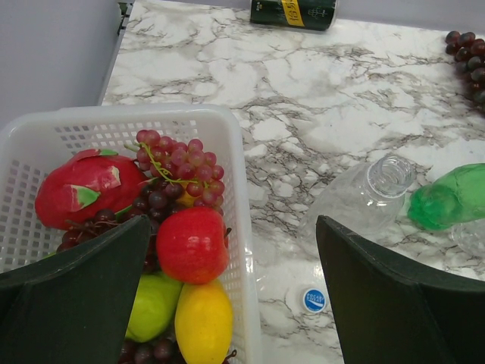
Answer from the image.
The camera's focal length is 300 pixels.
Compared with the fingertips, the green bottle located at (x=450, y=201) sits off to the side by 23.7 cm right.
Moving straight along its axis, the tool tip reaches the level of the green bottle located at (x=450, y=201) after 11.6 cm.
